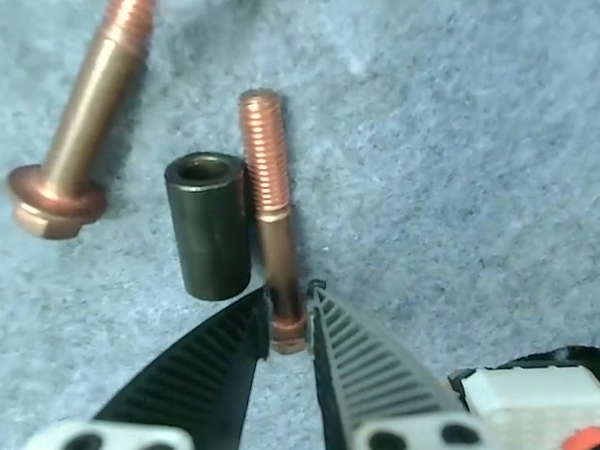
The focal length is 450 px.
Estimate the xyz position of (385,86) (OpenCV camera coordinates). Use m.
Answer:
(0.020, -0.032, 0.102)

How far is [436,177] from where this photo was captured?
0.390ft

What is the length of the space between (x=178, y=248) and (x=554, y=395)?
0.145 metres

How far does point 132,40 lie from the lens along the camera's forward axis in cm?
8.4

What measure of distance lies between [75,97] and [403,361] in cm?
8.5

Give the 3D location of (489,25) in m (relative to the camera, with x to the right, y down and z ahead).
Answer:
(0.041, -0.043, 0.097)

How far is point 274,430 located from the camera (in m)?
0.184

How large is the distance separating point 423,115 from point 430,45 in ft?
0.053

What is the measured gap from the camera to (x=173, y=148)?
10.5cm

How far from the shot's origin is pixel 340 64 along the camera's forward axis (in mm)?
98

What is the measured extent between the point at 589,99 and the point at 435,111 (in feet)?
0.128

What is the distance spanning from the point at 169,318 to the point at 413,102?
9.5 centimetres

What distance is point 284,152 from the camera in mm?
105

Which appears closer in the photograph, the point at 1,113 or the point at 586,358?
the point at 1,113

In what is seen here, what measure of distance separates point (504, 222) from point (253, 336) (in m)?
0.079

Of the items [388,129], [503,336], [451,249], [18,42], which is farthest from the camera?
[503,336]

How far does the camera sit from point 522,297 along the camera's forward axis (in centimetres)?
15.2

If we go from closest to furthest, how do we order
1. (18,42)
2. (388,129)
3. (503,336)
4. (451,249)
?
1. (18,42)
2. (388,129)
3. (451,249)
4. (503,336)

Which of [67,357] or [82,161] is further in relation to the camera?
[67,357]

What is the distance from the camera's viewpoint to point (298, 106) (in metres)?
0.103

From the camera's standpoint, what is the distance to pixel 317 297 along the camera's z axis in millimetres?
122

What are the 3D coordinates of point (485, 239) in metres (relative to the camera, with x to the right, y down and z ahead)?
(0.056, 0.004, 0.134)

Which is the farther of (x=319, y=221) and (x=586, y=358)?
(x=586, y=358)
